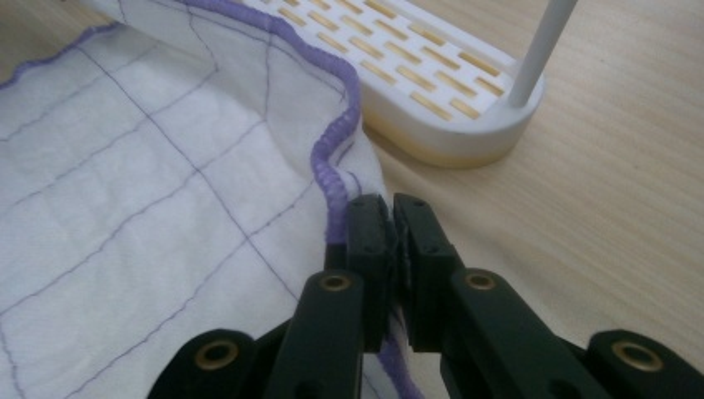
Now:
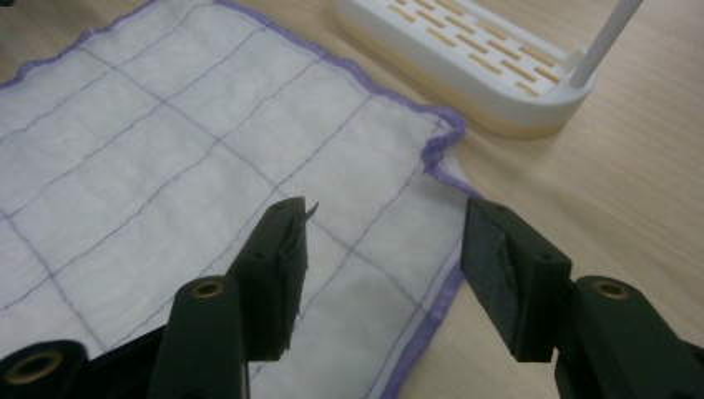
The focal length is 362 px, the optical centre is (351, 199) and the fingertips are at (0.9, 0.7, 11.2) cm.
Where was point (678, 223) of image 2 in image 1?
[646, 269]
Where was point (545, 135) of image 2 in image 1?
[486, 163]
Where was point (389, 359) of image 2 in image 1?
out of view
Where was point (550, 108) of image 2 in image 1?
[485, 136]
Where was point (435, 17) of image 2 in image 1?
[362, 22]
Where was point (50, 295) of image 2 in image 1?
out of view
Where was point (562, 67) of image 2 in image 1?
[508, 76]
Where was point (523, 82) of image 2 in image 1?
[461, 98]
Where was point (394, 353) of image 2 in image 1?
out of view
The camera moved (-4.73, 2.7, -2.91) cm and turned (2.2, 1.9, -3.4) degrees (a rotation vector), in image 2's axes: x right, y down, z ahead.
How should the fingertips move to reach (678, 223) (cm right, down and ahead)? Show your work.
In image 1: (646, 269)
Lens distortion: small
Without the rotation = (646, 269) rotated by (-2.2, -1.9, 3.4) degrees = (624, 298)
Disparity in y = 298 - 223 = 75 px
Pixels from centre = 298 - 199 = 99 px
Depth = (focal length · move down - pixels from centre · move ahead) / disparity = (362 · 2.7 - 99 · (-2.91)) / 75 = (977.4 - (-288.09)) / 75 = 1265.49 / 75 = 16.9 cm
Right of the camera = (x - centre x) · depth / focal length = (678 - 351) · 16.9 / 362 = 15.3 cm
Down from the camera = (y - centre y) · depth / focal length = (223 - 199) · 16.9 / 362 = 1.1 cm
From the fingertips = (right, down, depth) - fingertips = (15.3, 1.1, 16.9) - (0.9, 0.7, 11.2) = (14.4, 0.4, 5.7) cm
Between the fingers? no
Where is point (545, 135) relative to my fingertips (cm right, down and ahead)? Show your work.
In image 1: (486, 163)
Lens distortion: small
Without the rotation = (486, 163) rotated by (-2.2, -1.9, 3.4) degrees = (474, 185)
Disparity in x = 474 - 545 = -71 px
Pixels from centre = 474 - 351 = 123 px
Depth = (focal length · move right - pixels from centre · move ahead) / disparity = (362 · (-4.73) - 123 · (-2.91)) / (-71) = (-1712.26 - (-357.93)) / (-71) = -1354.33 / (-71) = 19.1 cm
Right of the camera = (x - centre x) · depth / focal length = (545 - 351) · 19.1 / 362 = 10.2 cm
Down from the camera = (y - centre y) · depth / focal length = (135 - 199) · 19.1 / 362 = -3.4 cm
From the fingertips = (right, down, depth) - fingertips = (10.2, -3.4, 19.1) - (0.9, 0.7, 11.2) = (9.3, -4.1, 7.9) cm
Between the fingers? no
